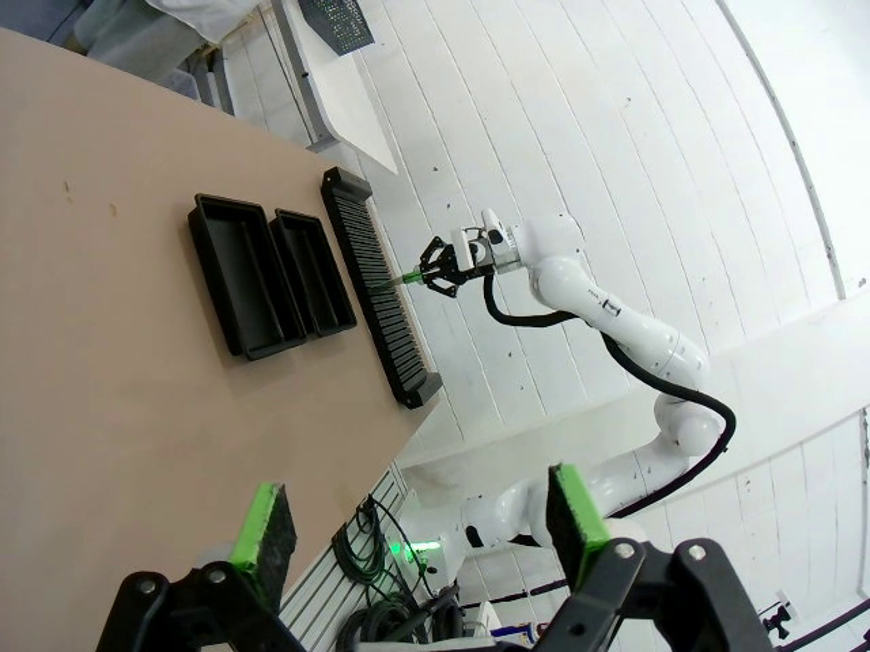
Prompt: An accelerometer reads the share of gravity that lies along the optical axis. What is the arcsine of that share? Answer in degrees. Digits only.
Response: 14

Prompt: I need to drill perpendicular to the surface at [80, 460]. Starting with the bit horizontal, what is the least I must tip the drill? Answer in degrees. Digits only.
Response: 90

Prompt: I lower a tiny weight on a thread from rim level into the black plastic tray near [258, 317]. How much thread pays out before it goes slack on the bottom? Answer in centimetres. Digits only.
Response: 3

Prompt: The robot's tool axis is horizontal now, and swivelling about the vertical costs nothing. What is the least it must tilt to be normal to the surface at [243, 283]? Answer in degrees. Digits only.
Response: 89

